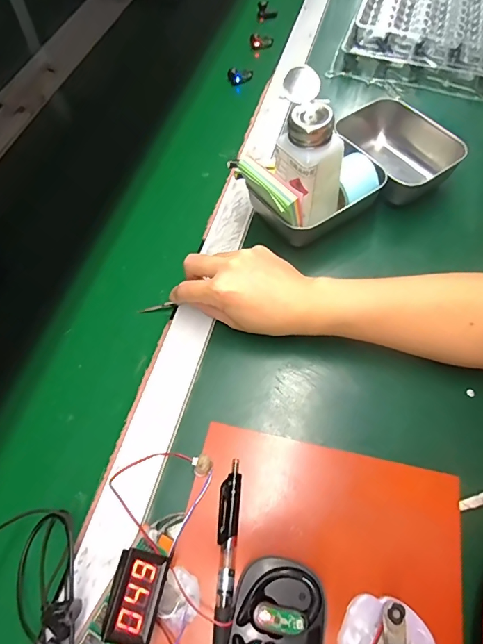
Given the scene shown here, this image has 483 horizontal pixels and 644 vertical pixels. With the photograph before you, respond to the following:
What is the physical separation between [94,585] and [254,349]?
22.6cm

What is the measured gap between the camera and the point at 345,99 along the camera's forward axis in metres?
0.61

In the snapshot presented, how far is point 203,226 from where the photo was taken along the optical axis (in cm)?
47.3

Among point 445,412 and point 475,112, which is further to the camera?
point 475,112

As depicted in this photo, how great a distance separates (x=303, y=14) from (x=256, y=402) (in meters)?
0.68

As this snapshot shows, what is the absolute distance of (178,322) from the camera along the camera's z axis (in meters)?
0.41

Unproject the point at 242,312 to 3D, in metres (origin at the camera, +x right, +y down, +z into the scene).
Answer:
(0.001, -0.008, 0.360)

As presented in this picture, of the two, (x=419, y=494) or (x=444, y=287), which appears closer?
(x=419, y=494)

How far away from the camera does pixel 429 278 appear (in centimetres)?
36.1

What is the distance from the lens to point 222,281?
35.4 centimetres

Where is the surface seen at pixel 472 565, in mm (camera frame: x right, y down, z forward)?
(167, 176, 295)

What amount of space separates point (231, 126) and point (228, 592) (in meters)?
0.54

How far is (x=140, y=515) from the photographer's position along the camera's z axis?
316mm

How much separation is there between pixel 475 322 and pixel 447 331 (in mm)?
22

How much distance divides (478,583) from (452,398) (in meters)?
0.14

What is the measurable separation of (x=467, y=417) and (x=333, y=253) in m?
0.21

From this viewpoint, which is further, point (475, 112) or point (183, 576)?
point (475, 112)

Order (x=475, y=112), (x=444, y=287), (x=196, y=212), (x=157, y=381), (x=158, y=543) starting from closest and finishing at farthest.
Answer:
1. (x=158, y=543)
2. (x=444, y=287)
3. (x=157, y=381)
4. (x=196, y=212)
5. (x=475, y=112)

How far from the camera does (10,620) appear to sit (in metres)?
0.29

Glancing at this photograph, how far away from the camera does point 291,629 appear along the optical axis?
0.812 feet

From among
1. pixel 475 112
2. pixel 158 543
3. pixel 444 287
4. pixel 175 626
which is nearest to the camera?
pixel 175 626

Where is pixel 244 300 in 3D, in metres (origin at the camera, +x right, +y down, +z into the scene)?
(0.002, -0.019, 0.355)

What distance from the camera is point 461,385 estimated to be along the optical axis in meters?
0.37
